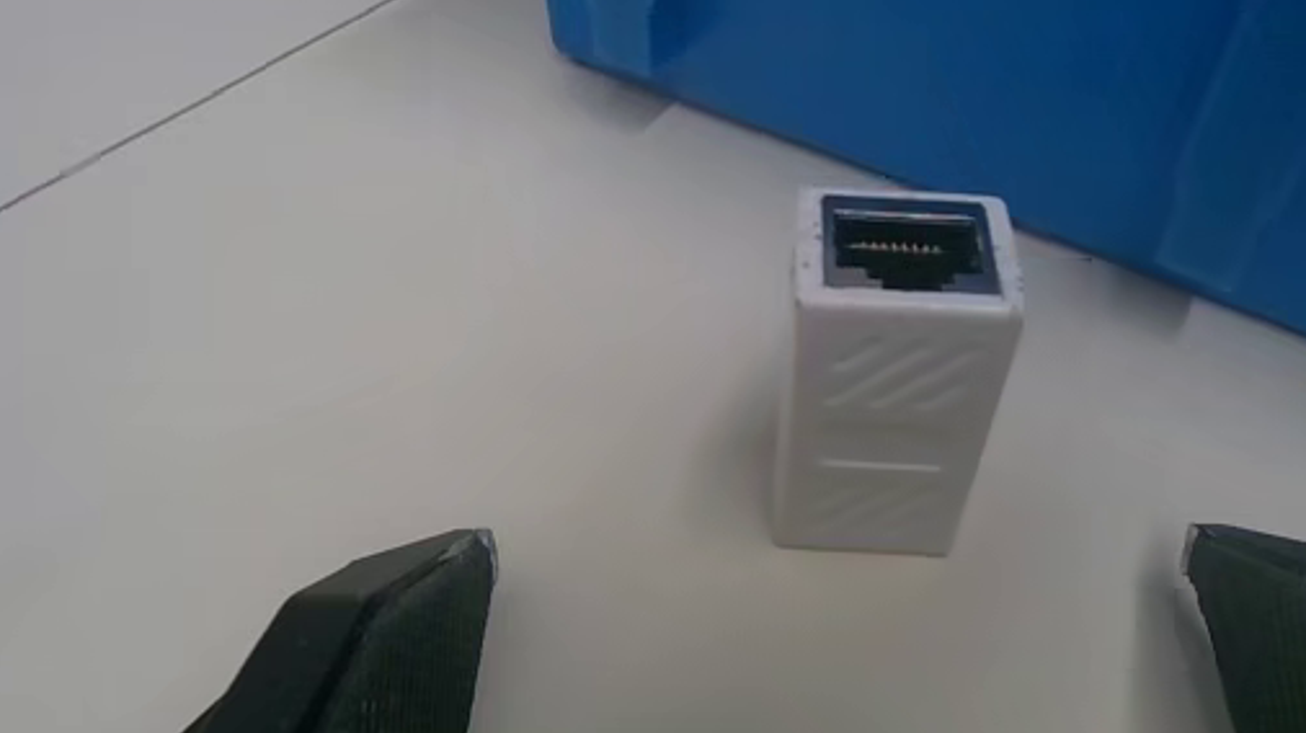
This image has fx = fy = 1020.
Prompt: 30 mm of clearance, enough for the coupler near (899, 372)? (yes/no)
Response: yes

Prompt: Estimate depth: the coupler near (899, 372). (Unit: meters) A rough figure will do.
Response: The camera is 0.09 m from the coupler near (899, 372).

